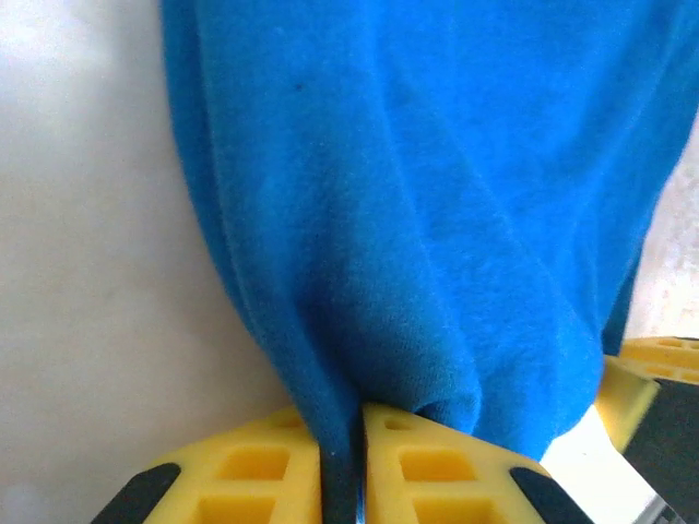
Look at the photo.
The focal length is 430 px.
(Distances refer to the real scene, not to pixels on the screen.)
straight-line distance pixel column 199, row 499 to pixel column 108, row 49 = 0.067 metres
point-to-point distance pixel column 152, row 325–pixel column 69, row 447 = 0.023 metres
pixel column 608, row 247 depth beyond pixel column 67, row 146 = 0.119 metres
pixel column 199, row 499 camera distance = 0.058 metres
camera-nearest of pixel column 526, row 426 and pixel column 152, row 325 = pixel column 152, row 325
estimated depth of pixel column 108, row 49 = 0.064 metres
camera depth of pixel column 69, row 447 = 0.070 metres
